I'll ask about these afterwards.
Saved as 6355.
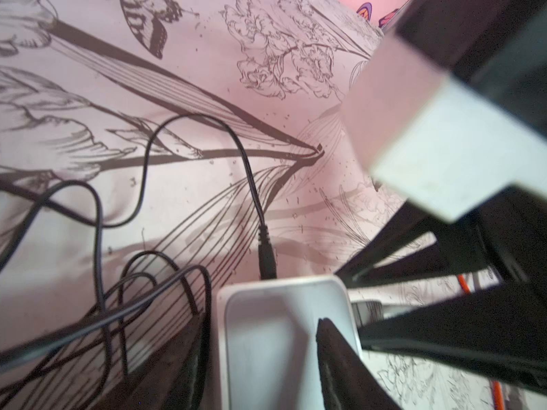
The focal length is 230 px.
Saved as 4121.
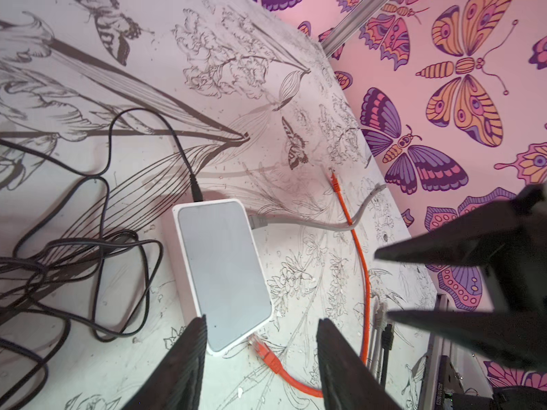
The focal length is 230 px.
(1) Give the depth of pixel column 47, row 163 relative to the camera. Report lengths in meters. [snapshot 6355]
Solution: 0.087 m
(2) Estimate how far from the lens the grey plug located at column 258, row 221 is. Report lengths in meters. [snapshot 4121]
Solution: 0.237 m
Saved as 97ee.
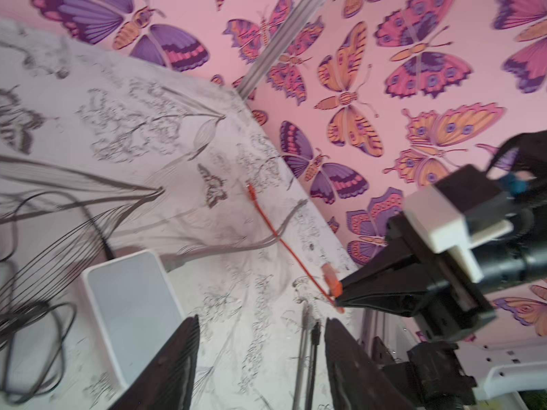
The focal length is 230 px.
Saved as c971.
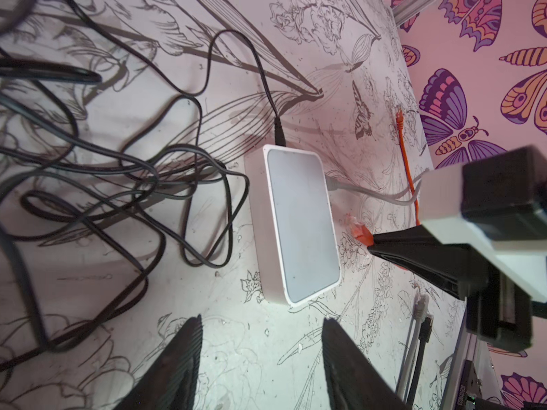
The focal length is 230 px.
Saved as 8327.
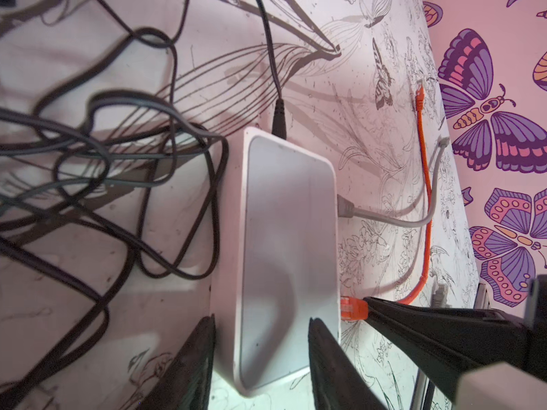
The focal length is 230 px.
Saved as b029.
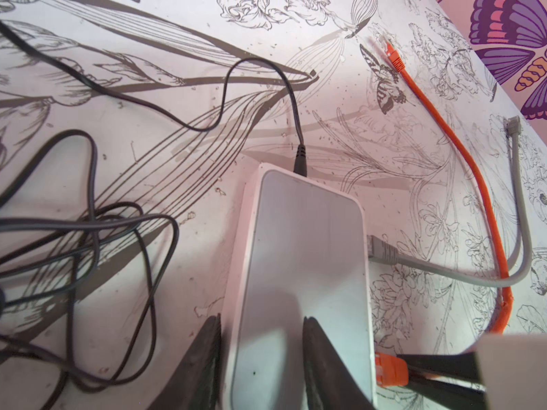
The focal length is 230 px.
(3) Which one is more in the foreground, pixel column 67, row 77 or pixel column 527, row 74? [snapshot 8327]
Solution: pixel column 67, row 77
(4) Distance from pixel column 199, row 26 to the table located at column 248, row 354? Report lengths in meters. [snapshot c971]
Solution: 0.214 m
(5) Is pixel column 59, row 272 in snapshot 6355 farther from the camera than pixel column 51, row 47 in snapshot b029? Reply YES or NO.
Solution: NO
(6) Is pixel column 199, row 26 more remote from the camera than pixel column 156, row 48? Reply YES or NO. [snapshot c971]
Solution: YES
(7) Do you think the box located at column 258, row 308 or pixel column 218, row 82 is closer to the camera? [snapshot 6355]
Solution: the box located at column 258, row 308
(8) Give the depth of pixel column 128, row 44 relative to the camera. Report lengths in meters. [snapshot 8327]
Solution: 0.091 m
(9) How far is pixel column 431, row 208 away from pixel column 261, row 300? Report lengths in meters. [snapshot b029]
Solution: 0.189 m
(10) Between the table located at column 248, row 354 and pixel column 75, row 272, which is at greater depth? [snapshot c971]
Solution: the table located at column 248, row 354
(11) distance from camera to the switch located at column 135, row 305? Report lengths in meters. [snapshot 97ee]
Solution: 0.212 m
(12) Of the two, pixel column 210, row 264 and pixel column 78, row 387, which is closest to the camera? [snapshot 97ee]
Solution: pixel column 78, row 387
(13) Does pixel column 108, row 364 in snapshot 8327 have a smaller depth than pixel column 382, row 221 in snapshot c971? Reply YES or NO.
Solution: YES
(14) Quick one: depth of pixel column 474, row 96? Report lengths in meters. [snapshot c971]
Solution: 0.565 m
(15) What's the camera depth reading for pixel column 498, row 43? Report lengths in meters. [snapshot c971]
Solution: 0.525 m
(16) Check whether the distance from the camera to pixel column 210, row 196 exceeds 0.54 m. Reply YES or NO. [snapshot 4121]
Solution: NO
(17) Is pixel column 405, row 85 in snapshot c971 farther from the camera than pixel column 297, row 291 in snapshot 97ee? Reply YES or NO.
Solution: YES
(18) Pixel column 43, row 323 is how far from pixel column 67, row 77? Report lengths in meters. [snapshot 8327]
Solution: 0.076 m
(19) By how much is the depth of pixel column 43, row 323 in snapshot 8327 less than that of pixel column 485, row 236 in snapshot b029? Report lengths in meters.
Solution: 0.167 m
